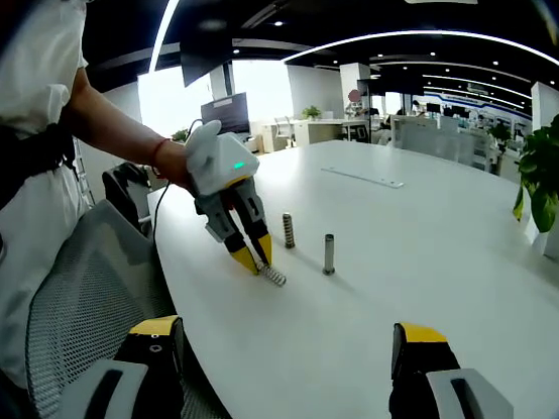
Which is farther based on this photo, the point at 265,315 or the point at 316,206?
the point at 316,206

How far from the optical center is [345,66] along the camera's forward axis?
15.478 feet

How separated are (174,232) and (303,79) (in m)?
5.818

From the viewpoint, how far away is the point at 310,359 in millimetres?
168

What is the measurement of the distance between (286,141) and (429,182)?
14.093 ft

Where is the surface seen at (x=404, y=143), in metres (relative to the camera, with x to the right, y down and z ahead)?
(0.726, -0.395, 1.064)

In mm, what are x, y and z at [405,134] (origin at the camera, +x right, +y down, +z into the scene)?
(733, -450, 1051)

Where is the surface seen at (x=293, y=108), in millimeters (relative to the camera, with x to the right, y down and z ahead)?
(341, -2592, 5058)

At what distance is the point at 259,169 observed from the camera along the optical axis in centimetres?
82.7

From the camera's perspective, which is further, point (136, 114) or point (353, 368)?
point (136, 114)

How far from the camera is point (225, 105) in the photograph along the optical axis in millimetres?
1048

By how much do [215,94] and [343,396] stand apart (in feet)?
15.762

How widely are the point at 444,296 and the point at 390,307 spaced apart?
82mm

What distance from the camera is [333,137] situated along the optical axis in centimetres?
417.9

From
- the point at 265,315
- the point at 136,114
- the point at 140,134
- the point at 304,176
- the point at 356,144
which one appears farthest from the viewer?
the point at 136,114

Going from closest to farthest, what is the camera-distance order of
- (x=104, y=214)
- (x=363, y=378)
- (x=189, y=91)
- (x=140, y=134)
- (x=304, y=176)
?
1. (x=363, y=378)
2. (x=140, y=134)
3. (x=104, y=214)
4. (x=304, y=176)
5. (x=189, y=91)

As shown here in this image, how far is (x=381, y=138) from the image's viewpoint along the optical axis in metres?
3.893

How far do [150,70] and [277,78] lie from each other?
9.869 ft

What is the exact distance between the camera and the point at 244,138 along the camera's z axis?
102.1 centimetres

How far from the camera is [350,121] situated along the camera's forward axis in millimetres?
3597

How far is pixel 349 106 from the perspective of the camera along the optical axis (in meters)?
4.060

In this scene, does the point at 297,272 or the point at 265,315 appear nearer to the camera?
the point at 265,315

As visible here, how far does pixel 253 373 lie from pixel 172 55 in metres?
4.795
